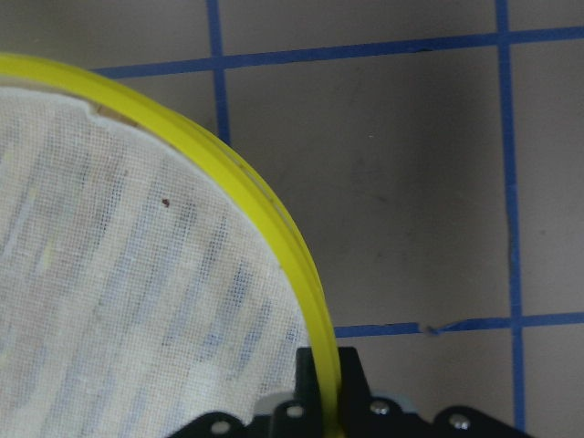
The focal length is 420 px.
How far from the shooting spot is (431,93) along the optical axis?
0.350 meters

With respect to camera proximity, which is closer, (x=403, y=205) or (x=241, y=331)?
(x=241, y=331)

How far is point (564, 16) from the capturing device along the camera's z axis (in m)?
0.340

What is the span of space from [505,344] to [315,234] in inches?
7.52

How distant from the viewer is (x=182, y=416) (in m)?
0.208

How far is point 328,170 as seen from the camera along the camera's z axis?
35.9 cm

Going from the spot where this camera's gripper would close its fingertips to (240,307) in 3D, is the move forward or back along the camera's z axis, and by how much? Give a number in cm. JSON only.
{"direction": "forward", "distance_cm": 3.3}

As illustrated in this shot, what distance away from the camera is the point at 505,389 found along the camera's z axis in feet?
1.210

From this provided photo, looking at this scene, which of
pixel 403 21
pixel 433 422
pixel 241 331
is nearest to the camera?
pixel 433 422

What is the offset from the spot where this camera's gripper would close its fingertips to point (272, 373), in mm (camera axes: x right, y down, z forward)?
(-22, 10, 29)

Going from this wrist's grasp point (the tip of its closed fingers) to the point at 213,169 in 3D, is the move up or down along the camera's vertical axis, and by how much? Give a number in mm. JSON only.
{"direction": "up", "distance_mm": 76}

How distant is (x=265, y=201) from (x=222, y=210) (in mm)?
62

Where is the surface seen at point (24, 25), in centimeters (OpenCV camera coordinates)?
(-23.4, -16.4, 35.8)

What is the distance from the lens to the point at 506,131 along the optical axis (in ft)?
1.144

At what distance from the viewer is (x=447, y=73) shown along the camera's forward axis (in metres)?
0.348

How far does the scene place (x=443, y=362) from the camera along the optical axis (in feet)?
1.211

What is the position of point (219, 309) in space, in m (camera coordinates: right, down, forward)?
(-0.037, 0.044, 0.198)

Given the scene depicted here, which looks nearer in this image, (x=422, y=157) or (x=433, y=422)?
(x=433, y=422)

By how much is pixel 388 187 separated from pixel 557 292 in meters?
0.171

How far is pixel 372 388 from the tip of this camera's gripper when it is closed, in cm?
24.1

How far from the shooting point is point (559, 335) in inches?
14.26

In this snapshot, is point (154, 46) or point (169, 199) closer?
point (169, 199)

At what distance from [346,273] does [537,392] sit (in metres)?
0.198

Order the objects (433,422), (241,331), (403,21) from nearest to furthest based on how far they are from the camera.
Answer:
(433,422), (241,331), (403,21)

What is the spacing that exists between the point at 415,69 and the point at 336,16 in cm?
7.9

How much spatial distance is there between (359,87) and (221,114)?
11.9 centimetres

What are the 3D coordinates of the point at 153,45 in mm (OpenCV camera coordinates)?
(-121, -144, 355)
